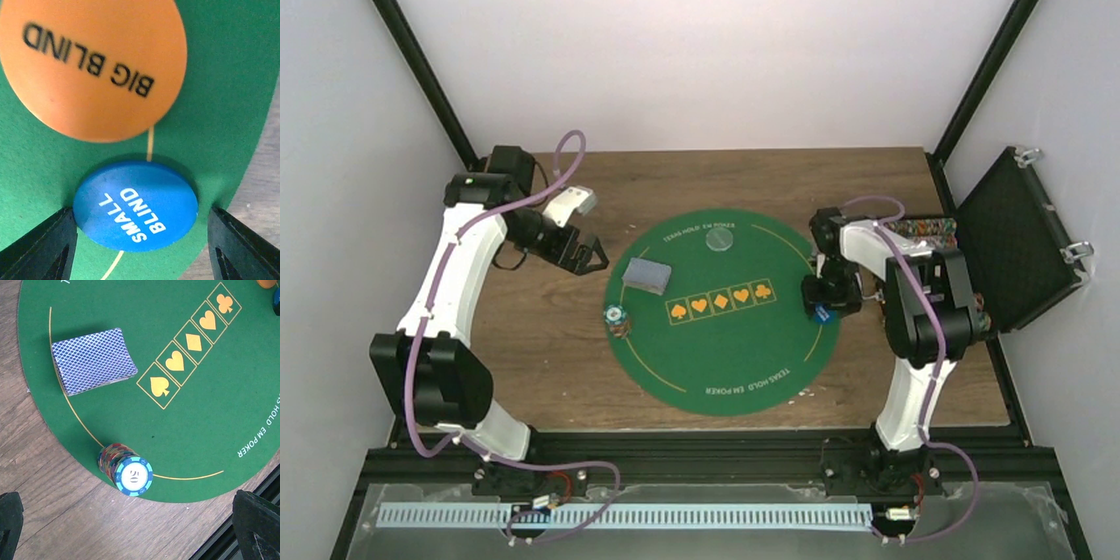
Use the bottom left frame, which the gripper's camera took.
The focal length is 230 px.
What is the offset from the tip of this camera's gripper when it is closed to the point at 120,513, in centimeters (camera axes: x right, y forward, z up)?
(-2.2, 21.5, -9.3)

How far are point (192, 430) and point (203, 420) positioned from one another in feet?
0.082

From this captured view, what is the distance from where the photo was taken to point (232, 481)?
1.233 feet

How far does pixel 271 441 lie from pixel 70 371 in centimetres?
35.6

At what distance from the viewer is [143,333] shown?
0.323 meters

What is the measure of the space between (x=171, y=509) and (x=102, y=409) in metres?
0.177

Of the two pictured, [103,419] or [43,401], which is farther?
[103,419]

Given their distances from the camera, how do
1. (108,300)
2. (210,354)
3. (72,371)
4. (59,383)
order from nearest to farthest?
(72,371) < (59,383) < (108,300) < (210,354)

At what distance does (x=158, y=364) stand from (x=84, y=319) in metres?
0.116

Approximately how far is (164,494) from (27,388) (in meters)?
0.233

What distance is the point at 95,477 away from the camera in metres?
0.297

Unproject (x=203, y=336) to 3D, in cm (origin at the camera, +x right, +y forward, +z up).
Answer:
(9.8, 36.0, 12.9)

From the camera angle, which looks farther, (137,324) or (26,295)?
(137,324)

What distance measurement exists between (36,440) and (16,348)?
0.114m

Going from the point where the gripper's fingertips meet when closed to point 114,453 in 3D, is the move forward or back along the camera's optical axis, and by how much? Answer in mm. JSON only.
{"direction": "forward", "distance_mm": 153}

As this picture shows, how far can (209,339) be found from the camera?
36.3 centimetres

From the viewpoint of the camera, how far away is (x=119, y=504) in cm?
30.9

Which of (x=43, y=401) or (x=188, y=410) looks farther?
(x=188, y=410)

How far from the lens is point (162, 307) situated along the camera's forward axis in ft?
1.098

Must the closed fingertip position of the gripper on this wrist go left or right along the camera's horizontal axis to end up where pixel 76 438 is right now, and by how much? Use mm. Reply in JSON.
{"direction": "left", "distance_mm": 76}

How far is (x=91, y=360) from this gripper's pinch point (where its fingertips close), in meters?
0.205

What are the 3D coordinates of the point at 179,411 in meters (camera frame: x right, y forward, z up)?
(0.059, 0.342, 0.012)

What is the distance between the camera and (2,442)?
0.845 feet

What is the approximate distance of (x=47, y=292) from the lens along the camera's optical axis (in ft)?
0.910

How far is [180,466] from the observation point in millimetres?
342

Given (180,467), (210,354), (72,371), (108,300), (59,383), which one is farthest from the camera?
(210,354)

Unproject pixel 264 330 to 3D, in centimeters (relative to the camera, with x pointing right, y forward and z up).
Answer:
(21.4, 40.5, 15.4)
